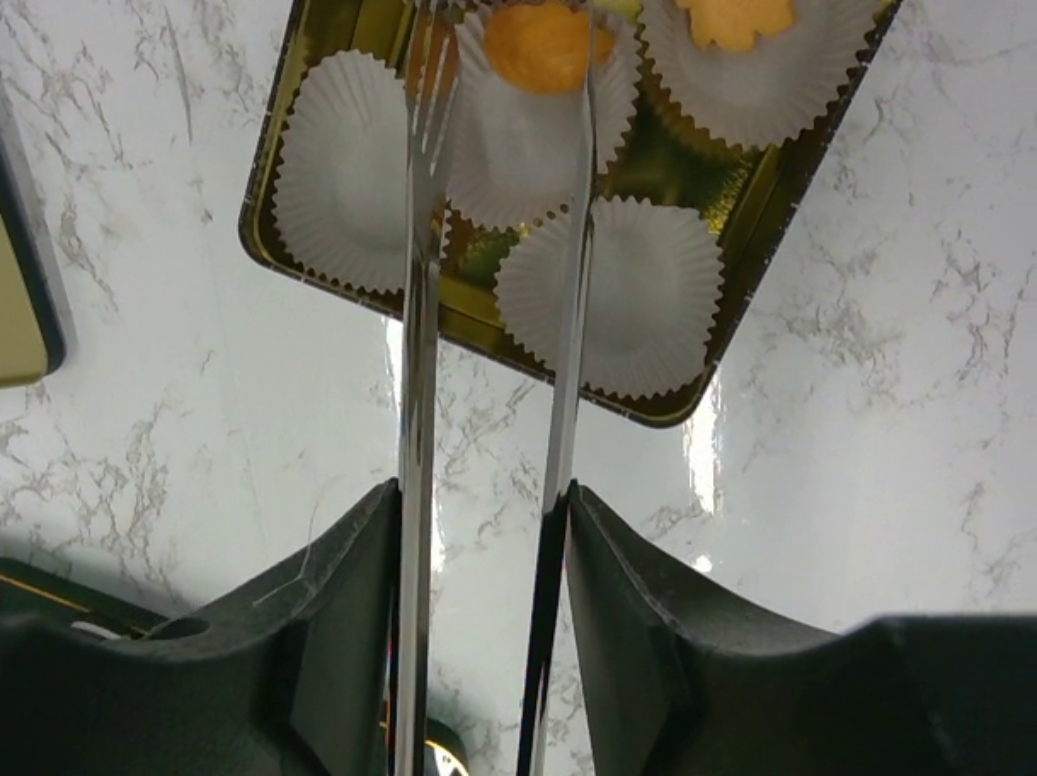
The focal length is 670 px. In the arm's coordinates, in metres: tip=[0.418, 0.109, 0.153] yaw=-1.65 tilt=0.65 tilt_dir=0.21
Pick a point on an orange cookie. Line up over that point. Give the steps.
Orange cookie: pixel (535, 43)
Spot straight below the gripper: (551, 381)
Offset right in the picture ≈ -0.002 m
Offset up in the picture ≈ 0.118 m
Picture right, in the arm's axes = (cos(yaw), sin(yaw)) = (cos(-1.65), sin(-1.65)) = (-0.079, -0.997)
Picture up, in the arm's axes = (-sin(yaw), cos(yaw)) = (0.997, -0.079)
Move = offset right · picture right + offset up · picture up = -0.002 · (-0.079, -0.997) + 0.118 · (0.997, -0.079) = (0.118, -0.007) m
Target = tip + move = (0.418, 0.109) + (0.118, -0.007) = (0.536, 0.102) m
Length of the move = √(0.118² + (-0.007)²) = 0.118 m
Lined up already (within 0.02 m)? 0.118 ≥ 0.02, so no
